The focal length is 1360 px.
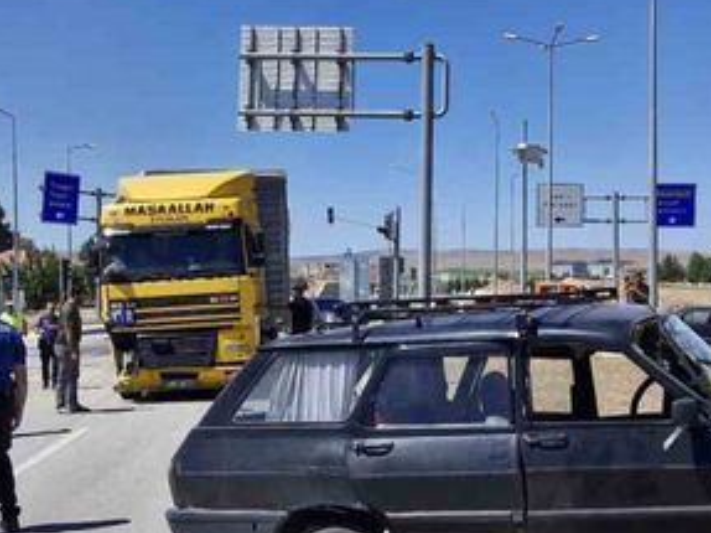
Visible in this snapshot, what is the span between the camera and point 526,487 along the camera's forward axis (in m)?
6.47

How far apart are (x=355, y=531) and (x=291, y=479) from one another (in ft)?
1.33

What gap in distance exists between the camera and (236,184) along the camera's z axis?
73.1 ft

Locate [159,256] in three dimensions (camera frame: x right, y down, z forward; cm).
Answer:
(-313, -16, 2169)

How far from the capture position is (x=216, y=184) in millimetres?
22066

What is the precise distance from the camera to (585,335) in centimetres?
673

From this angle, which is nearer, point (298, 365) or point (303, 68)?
point (298, 365)

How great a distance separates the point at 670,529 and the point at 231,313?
15335 millimetres

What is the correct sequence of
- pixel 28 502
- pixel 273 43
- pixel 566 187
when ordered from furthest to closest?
pixel 566 187
pixel 273 43
pixel 28 502

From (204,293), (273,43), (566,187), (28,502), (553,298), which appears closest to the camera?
(553,298)

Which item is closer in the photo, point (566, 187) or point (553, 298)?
point (553, 298)

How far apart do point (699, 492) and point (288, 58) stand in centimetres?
2085

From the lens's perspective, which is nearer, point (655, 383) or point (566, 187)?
point (655, 383)

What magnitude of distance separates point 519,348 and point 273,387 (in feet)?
4.16

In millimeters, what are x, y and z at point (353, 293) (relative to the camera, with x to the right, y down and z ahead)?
(-91, 923, 45981)

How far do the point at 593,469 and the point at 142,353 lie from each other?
51.5ft

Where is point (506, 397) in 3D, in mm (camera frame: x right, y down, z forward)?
(733, 639, 6655)

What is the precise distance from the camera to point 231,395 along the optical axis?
705 cm

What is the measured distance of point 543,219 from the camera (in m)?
58.7

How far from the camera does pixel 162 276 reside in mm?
21540

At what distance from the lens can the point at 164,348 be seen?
21411 mm

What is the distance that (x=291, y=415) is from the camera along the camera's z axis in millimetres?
6897

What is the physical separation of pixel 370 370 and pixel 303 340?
17.4 inches
